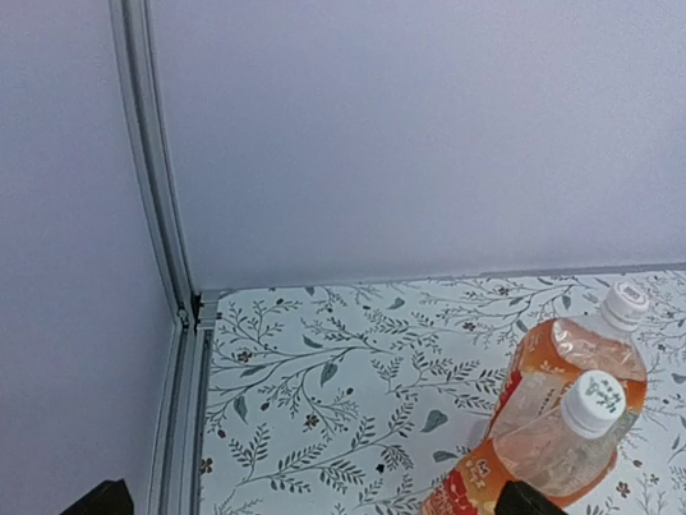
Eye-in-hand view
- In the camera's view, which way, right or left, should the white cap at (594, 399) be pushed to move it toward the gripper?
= left
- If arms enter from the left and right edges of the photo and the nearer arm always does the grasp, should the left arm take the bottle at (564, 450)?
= no
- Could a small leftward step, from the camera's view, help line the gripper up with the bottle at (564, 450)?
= no
